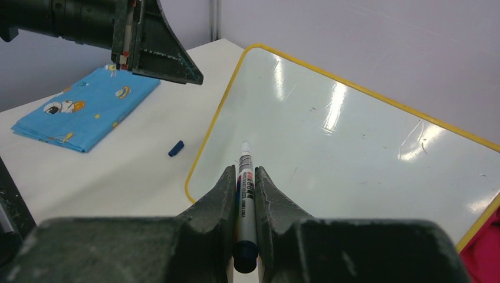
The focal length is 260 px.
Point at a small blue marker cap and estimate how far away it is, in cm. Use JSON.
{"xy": [179, 145], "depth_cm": 53.9}
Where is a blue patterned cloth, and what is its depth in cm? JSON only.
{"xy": [70, 123], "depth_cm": 54.8}
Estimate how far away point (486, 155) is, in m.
0.251
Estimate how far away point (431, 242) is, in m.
0.032
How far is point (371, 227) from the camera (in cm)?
3.4
